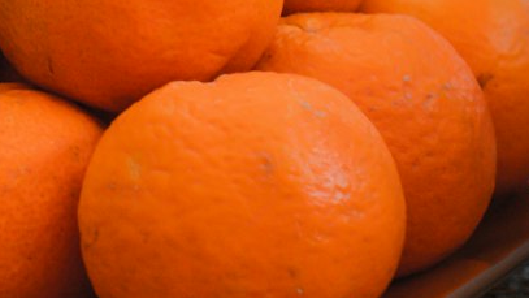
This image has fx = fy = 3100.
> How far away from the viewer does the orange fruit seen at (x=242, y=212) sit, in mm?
About 798 millimeters
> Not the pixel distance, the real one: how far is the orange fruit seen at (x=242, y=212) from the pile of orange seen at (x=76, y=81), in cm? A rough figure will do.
About 7 centimeters
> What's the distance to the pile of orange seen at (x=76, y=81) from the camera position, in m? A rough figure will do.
About 0.85 meters
